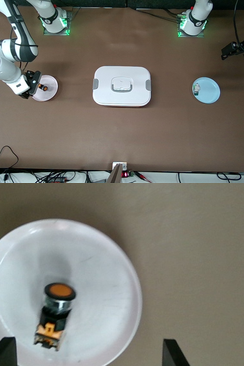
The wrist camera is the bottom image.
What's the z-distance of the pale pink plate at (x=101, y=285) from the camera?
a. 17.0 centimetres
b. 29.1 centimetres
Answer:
b
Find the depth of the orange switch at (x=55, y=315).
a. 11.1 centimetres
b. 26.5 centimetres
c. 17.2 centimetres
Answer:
b
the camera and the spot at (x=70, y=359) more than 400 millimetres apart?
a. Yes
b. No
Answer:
b
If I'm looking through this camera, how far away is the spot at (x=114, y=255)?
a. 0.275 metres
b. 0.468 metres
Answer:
a
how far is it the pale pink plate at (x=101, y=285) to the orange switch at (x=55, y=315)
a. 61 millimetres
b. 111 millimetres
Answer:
a
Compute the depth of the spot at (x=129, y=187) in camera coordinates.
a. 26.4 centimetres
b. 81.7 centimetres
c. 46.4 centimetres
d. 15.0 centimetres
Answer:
a
